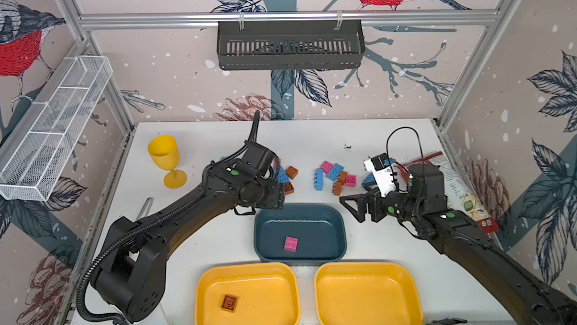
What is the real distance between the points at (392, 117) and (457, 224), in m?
0.75
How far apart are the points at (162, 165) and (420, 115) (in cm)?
95.7
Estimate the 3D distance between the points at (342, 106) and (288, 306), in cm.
73.3
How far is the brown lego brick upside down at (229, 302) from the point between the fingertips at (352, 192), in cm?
41.2
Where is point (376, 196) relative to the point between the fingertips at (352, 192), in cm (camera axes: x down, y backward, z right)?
-0.5, 10.5, 2.6
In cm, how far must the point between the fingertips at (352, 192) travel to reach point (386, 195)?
10.9
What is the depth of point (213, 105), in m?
1.25
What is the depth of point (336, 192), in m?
1.04
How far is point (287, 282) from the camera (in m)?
0.85
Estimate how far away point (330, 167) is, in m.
1.10
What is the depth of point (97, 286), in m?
0.48
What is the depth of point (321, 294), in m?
0.84
